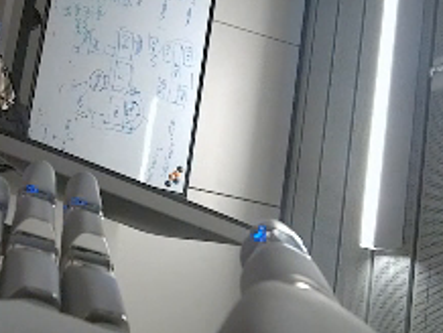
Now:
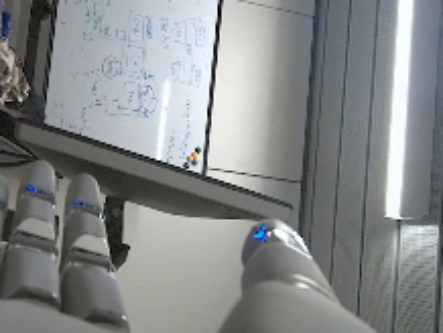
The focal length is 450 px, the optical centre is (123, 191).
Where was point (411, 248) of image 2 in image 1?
[383, 279]
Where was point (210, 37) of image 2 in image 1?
[197, 58]
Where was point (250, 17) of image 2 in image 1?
[238, 42]
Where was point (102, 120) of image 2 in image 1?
[87, 133]
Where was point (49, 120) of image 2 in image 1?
[33, 130]
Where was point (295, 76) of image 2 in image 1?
[279, 102]
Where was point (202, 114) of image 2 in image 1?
[186, 134]
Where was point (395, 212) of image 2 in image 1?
[369, 242]
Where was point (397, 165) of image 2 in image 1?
[372, 196]
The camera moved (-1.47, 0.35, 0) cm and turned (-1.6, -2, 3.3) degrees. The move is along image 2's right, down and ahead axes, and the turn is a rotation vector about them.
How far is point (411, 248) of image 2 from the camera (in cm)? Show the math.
Same point in image 1: (383, 279)
Lens distortion: small, but non-square pixels can throw off triangulation
Depth ~ 170.0 cm
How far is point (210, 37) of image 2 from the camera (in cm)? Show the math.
Same point in image 1: (197, 58)
Lens distortion: small, but non-square pixels can throw off triangulation
Depth ~ 212.3 cm
